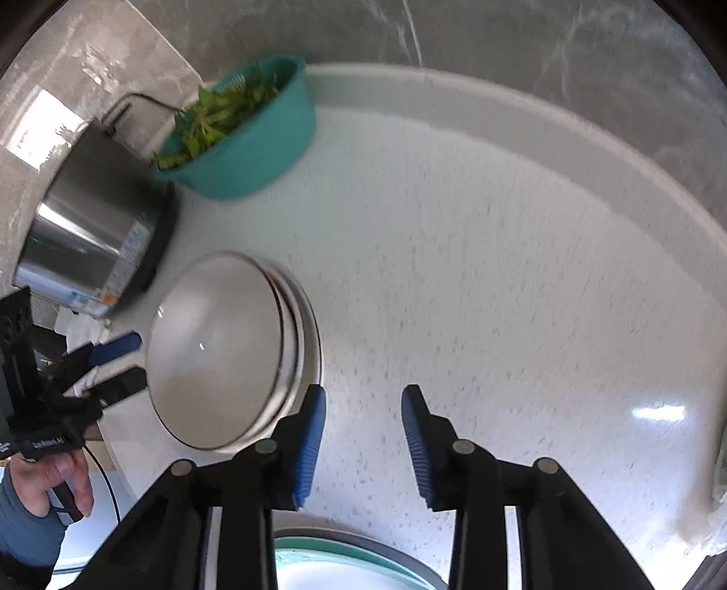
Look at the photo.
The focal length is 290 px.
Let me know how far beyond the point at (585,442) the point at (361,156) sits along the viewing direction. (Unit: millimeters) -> 125 millimetres
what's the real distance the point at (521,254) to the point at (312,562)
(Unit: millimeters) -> 278 millimetres
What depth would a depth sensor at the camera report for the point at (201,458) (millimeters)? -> 197 millimetres
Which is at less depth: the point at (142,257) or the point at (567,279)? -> The point at (567,279)
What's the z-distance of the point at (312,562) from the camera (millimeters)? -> 144 millimetres
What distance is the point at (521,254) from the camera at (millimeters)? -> 183 millimetres
